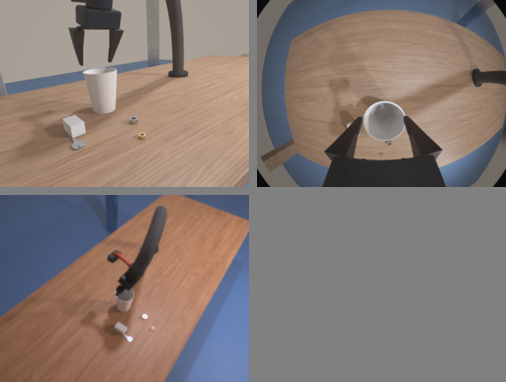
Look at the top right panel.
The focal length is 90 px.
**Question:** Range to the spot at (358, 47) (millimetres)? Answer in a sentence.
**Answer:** The z-distance from the camera to the spot at (358, 47) is 280 mm.

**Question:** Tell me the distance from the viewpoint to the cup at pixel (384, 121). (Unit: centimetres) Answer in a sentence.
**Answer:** The range from the camera to the cup at pixel (384, 121) is 26.9 cm.

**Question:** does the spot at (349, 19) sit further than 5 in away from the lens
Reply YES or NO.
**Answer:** YES.

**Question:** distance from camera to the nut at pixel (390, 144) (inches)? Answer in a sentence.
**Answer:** The range from the camera to the nut at pixel (390, 144) is 11.1 in.

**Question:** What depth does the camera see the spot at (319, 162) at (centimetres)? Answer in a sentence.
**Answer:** The spot at (319, 162) lies at roughly 31.2 cm from the camera.

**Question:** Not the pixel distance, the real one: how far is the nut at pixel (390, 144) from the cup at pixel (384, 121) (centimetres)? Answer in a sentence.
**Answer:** The distance separating the nut at pixel (390, 144) and the cup at pixel (384, 121) is roughly 9.8 cm.

